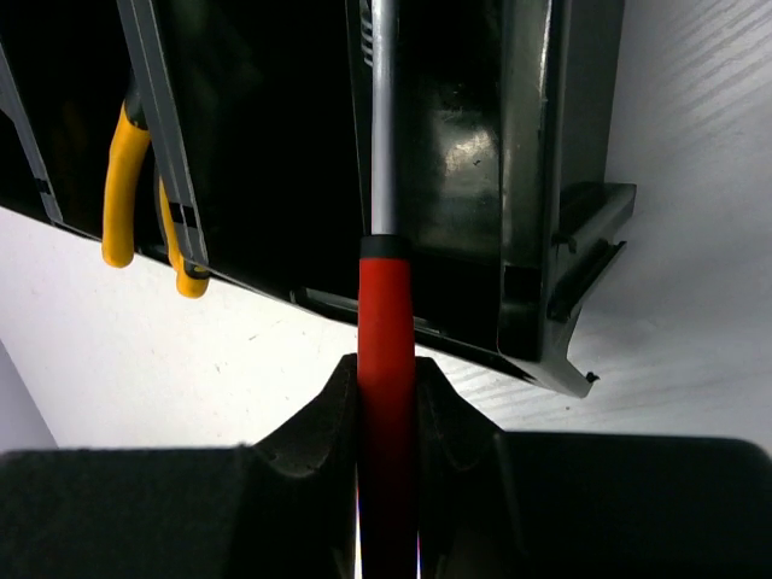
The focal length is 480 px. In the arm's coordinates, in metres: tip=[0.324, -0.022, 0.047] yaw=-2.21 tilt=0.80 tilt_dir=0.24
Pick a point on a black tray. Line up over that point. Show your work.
Black tray: at (531, 180)
Going straight down, the gripper lands at: (477, 307)
Offset right in the picture ≈ 0.048 m
Offset up in the picture ≈ 0.063 m
Picture right, in the arm's axes = (cos(yaw), sin(yaw)) = (cos(-2.21), sin(-2.21)) = (-0.597, -0.803)
Picture up, in the arm's axes = (-sin(yaw), cos(yaw)) = (0.803, -0.597)
Move = offset right × picture right + offset up × picture up = 0.048 × (-0.597, -0.803) + 0.063 × (0.803, -0.597) = (0.022, -0.076) m
Goal = tip + move = (0.324, -0.022) + (0.022, -0.076) = (0.346, -0.098) m
Distance to move = √(0.022² + (-0.076)²) = 0.079 m
Lined up already (within 0.02 m)? 0.079 ≥ 0.02, so no
